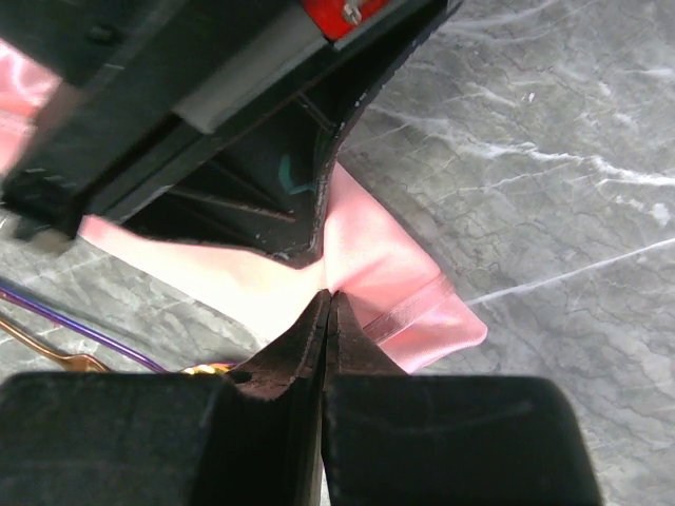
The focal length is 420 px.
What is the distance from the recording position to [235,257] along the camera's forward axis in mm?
184

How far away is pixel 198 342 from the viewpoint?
0.215 m

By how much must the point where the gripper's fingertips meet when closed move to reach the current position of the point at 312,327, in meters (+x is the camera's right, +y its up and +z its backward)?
(-0.003, -0.001, 0.043)

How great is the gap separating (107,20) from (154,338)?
0.189m

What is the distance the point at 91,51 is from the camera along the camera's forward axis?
0.067m

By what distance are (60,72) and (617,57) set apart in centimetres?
16.1

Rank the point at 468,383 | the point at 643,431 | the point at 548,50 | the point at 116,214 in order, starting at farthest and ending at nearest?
the point at 643,431 > the point at 548,50 > the point at 116,214 > the point at 468,383

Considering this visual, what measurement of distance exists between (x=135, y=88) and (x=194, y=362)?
0.602 feet

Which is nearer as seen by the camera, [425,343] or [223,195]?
[223,195]

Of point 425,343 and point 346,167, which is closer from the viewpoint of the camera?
point 425,343

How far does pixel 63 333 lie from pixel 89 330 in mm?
29

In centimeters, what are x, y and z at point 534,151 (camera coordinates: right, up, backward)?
(7.0, 3.7, -15.4)

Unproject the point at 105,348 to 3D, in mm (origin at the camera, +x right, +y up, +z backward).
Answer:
(-133, -54, -229)

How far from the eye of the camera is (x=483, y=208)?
16.5 cm

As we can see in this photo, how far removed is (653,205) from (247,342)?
0.606 ft

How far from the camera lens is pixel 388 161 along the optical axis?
0.165 meters

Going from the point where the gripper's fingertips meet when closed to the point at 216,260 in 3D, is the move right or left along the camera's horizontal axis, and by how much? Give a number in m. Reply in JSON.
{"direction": "left", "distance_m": 0.052}

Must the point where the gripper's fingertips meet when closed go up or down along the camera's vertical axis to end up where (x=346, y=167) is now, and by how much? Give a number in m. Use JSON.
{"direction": "up", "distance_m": 0.052}

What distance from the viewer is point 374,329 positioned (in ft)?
0.473

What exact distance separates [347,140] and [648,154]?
110mm

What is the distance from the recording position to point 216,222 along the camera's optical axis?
0.135 meters

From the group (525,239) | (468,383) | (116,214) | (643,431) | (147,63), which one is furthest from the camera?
(643,431)

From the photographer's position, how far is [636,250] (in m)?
0.159

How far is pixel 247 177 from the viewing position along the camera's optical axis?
0.120 meters

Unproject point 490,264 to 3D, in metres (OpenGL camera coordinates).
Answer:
(0.060, -0.006, -0.172)

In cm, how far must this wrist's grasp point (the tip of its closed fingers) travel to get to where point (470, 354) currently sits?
7.9

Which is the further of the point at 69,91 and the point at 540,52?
the point at 540,52
